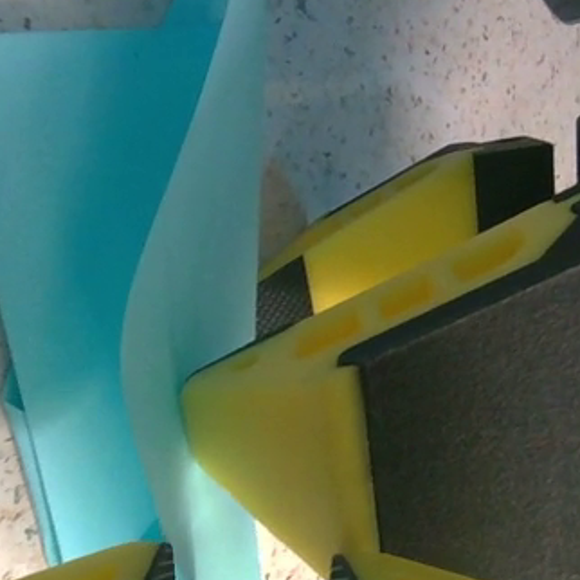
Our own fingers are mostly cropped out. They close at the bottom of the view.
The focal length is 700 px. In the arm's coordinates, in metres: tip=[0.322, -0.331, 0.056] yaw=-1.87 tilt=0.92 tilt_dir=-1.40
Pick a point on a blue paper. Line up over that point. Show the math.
Blue paper: pixel (87, 128)
Spot straight below the gripper: (61, 495)
Gap right in the image ≈ 0.006 m
Gap up in the image ≈ 0.064 m
Image right, in the arm's axes = (cos(yaw), sin(yaw)) = (cos(-1.87), sin(-1.87)) = (-0.295, -0.956)
Image up, in the arm's axes = (-sin(yaw), cos(yaw)) = (0.956, -0.295)
Move = gap right × image right + gap up × image up = 0.006 × (-0.295, -0.956) + 0.064 × (0.956, -0.295) = (0.059, -0.025) m
Target = tip + move = (0.322, -0.331) + (0.059, -0.025) = (0.381, -0.356) m
Distance to move = √(0.059² + (-0.025)²) = 0.064 m
Lined up already (within 0.02 m)? 0.064 ≥ 0.02, so no
